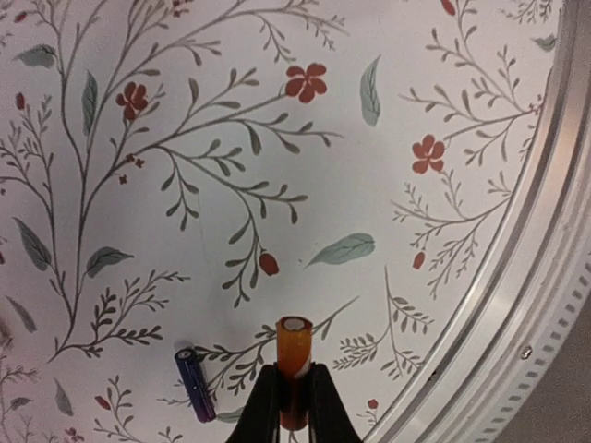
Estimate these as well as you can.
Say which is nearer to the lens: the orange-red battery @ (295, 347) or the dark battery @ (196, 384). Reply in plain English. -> Between the orange-red battery @ (295, 347) and the dark battery @ (196, 384), the one closer to the camera is the orange-red battery.
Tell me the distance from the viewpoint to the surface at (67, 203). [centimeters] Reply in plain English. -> The distance from the camera to the surface at (67, 203) is 11.9 cm.
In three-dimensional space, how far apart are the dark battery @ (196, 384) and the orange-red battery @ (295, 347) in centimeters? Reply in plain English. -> The orange-red battery @ (295, 347) lies at a distance from the dark battery @ (196, 384) of about 8.3 cm.
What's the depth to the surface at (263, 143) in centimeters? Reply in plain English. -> The camera sees the surface at (263, 143) at a depth of 12.4 cm.
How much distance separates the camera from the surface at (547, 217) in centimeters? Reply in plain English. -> Seen from the camera, the surface at (547, 217) lies at a depth of 14.5 cm.
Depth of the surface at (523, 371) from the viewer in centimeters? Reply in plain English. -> The photo places the surface at (523, 371) at a depth of 16.4 cm.
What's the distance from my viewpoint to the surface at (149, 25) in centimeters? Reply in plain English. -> The estimated depth of the surface at (149, 25) from the camera is 11.0 cm.
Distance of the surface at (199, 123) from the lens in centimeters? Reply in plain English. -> Measured from the camera, the surface at (199, 123) is 12.0 cm away.
